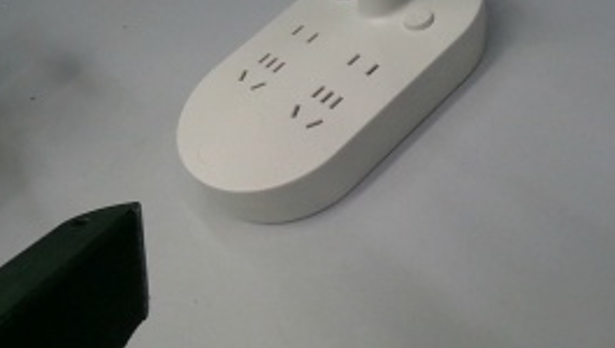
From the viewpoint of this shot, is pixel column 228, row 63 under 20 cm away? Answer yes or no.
no

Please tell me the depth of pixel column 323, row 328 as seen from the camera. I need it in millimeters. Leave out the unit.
206

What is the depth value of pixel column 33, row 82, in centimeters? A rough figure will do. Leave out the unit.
38

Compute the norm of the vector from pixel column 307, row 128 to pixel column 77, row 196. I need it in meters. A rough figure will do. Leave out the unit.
0.15

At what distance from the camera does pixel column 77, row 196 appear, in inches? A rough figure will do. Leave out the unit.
12

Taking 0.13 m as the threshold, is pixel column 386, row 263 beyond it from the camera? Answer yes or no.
yes

